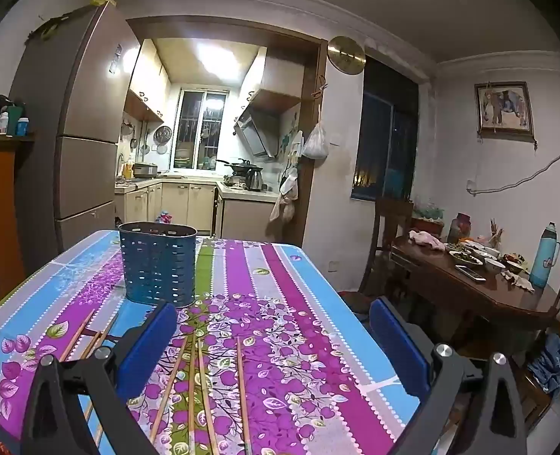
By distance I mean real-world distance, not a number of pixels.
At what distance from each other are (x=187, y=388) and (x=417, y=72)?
2.804 meters

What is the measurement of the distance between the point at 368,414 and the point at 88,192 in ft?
4.297

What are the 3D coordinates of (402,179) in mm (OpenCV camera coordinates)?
(1217, -485, 2067)

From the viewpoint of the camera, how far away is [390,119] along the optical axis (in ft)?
6.017

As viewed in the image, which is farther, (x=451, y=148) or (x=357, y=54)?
(x=451, y=148)

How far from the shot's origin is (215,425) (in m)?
0.181

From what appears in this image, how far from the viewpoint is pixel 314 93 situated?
4.934 feet

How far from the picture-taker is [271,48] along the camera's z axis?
1.547 metres

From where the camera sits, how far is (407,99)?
1856 millimetres

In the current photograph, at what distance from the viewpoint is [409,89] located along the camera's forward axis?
1.834 meters

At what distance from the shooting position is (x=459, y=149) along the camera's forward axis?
1625 mm

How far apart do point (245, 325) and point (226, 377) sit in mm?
128

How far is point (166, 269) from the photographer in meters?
0.367

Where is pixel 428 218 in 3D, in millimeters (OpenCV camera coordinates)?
(1342, -96, 1808)

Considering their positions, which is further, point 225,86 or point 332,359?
point 225,86

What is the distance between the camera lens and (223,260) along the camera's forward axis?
641 millimetres

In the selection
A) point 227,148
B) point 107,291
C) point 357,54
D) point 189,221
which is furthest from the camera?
point 227,148

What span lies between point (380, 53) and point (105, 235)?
2.403 meters

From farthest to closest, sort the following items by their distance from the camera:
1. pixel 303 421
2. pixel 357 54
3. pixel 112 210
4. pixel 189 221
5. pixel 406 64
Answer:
pixel 189 221, pixel 406 64, pixel 357 54, pixel 112 210, pixel 303 421

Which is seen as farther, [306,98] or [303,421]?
[306,98]

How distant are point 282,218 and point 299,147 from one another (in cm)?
55.2

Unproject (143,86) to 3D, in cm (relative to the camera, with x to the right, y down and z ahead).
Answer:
(-136.9, -145.4, 175.0)

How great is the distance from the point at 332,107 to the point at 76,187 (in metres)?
1.683
